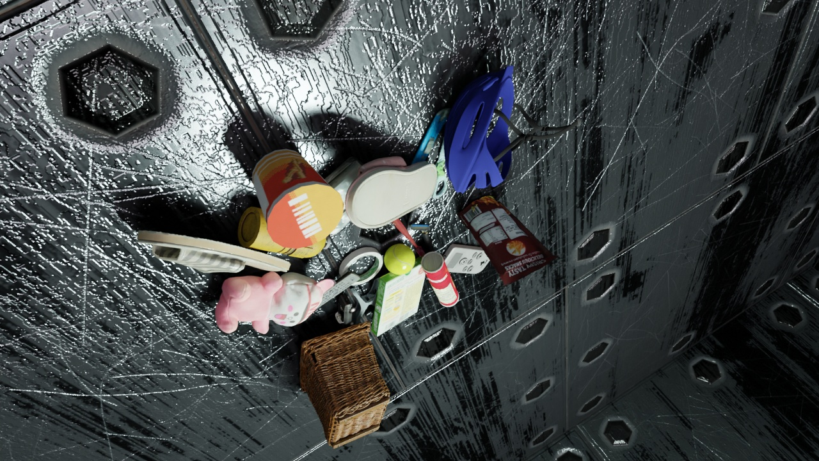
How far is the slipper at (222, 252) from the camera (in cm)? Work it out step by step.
Edge pixels: (137, 239), (289, 270)
True size across the view ~ 25.5 cm
Size in pixels = sqrt((289 - 137)**2 + (270 - 239)**2) = 155 px
Focal length ~ 590 px
Distance = focal length * true size / size in pixels = 590 * 25.5 / 155 = 97.1 cm
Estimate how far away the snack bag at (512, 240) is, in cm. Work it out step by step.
Edge pixels: (481, 197), (531, 273)
True size across the view ~ 19.3 cm
Size in pixels = sqrt((531 - 481)**2 + (273 - 197)**2) = 91 px
Distance = focal length * true size / size in pixels = 590 * 19.3 / 91 = 125.1 cm
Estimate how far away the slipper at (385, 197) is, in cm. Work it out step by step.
Edge pixels: (346, 213), (435, 164)
True size across the view ~ 17.8 cm
Size in pixels = sqrt((435 - 346)**2 + (213 - 164)**2) = 102 px
Distance = focal length * true size / size in pixels = 590 * 17.8 / 102 = 103.0 cm
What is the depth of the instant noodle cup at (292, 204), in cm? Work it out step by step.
Edge pixels: (294, 150), (294, 248)
True size across the view ~ 15.6 cm
Size in pixels = 248 - 150 = 98 px
Distance = focal length * true size / size in pixels = 590 * 15.6 / 98 = 93.9 cm
